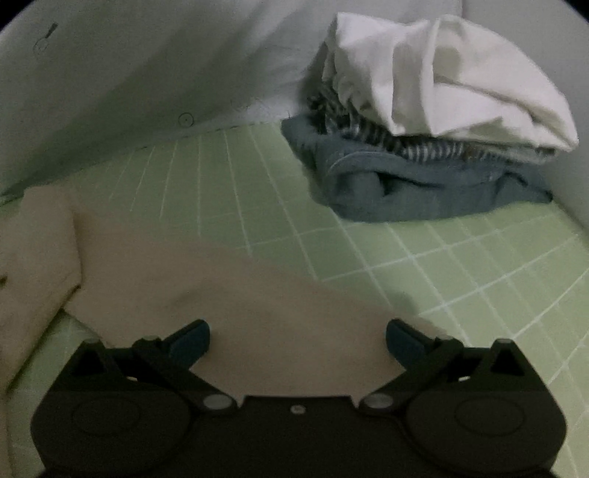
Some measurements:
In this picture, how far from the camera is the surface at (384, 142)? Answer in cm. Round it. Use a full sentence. In camera coordinates, the surface at (384, 142) has a depth of 20 cm.
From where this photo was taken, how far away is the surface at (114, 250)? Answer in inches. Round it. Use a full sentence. In this image, the depth of the surface at (114, 250) is roughly 8 in.
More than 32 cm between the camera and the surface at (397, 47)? no
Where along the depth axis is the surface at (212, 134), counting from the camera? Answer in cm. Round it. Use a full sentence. The distance from the camera to the surface at (212, 134) is 37 cm.
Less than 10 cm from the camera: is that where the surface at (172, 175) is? no
